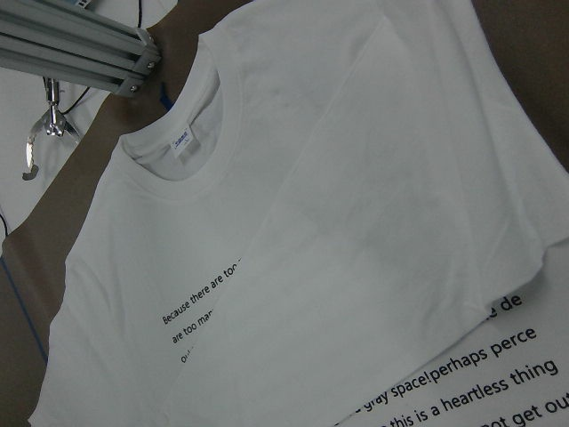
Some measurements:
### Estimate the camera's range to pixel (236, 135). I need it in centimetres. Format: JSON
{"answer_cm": 39.0}

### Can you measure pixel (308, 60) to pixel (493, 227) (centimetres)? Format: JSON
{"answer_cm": 19.7}

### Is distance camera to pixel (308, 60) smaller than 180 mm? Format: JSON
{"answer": false}

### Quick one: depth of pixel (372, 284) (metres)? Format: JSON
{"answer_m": 0.330}

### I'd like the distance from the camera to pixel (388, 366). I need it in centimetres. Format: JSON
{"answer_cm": 32.6}

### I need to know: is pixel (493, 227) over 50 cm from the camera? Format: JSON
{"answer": false}

